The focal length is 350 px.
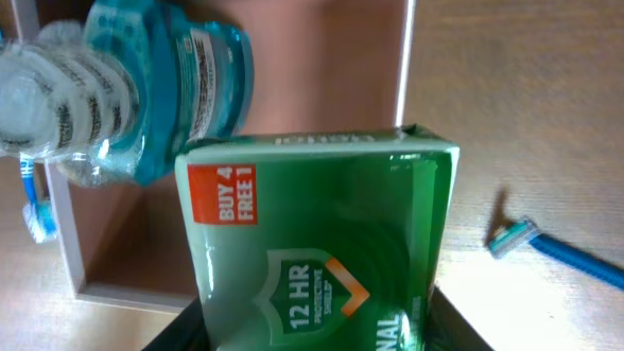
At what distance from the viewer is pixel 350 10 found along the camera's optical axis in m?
0.24

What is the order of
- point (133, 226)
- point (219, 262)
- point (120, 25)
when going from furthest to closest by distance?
1. point (133, 226)
2. point (120, 25)
3. point (219, 262)

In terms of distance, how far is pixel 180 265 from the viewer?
0.26 meters

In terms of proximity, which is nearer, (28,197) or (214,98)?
(214,98)

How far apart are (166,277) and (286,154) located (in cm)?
22.0

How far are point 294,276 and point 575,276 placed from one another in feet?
0.99

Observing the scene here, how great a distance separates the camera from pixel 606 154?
0.811ft

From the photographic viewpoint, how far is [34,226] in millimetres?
304

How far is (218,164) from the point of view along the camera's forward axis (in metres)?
0.06

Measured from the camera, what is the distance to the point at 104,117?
0.11 metres

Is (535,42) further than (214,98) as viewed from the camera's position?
Yes

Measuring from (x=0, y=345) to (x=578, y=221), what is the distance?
0.56 metres

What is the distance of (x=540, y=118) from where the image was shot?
0.24 meters

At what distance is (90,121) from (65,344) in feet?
1.17

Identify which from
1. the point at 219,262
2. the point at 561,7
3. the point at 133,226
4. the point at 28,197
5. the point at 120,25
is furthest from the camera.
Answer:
the point at 28,197

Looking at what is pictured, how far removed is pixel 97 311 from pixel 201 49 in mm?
301

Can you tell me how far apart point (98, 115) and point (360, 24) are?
0.18 m

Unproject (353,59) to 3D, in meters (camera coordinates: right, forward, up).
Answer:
(0.030, 0.245, 0.082)

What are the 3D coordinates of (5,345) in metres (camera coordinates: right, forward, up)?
(-0.324, 0.352, -0.180)

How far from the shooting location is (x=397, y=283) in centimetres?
6.9

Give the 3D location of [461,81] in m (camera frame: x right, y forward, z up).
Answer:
(0.105, 0.244, 0.066)

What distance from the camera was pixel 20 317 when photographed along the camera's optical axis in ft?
1.12

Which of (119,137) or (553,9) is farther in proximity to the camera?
(553,9)
